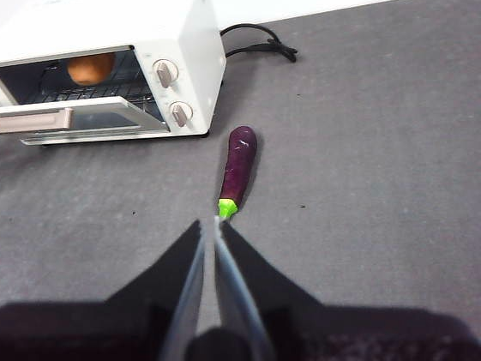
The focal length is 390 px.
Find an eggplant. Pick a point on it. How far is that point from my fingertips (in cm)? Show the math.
Where the fingertips would meet: pixel (213, 228), depth ≈ 13.4 cm
Eggplant: pixel (243, 144), depth ≈ 56.8 cm
Ahead = object depth - fingertip depth = 56.8 - 13.4 = 43.4 cm
Right of the fingertips ≈ 4.5 cm
Down from the fingertips ≈ -4.0 cm
Distance = sqrt(ahead^2 + right^2 + down^2) = sqrt(43.4^2 + 4.5^2 + (-4.0)^2) = 43.8 cm
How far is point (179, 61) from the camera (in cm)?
52.9
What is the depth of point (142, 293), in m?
0.08
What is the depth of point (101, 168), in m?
0.66
